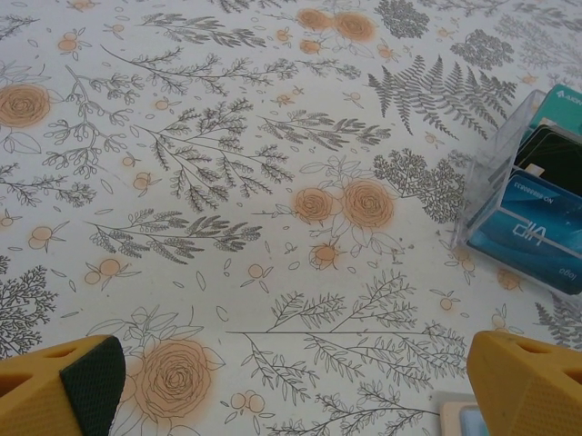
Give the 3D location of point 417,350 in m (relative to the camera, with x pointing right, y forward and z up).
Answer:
(0.084, 0.230, -0.085)

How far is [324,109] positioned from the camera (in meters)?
0.299

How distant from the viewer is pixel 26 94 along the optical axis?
259 millimetres

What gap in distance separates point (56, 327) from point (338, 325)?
16.6 centimetres

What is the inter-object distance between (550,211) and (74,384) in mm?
277

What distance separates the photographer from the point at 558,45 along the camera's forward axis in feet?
1.285

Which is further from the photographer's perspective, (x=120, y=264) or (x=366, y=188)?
(x=366, y=188)

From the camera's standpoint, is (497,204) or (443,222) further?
(443,222)

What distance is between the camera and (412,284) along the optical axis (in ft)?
0.814

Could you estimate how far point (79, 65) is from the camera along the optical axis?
27.7 cm

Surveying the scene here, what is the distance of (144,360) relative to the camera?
0.664 feet

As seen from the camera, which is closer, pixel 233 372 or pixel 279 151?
pixel 233 372

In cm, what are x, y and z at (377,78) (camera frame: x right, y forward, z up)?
(8.2, 32.4, 12.7)

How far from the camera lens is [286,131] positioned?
0.931ft

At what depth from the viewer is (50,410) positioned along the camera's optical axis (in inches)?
2.69

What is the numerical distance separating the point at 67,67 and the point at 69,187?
4.21 inches

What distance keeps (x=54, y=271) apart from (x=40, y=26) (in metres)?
0.209

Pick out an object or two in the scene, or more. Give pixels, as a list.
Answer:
- clear card box (519, 209)
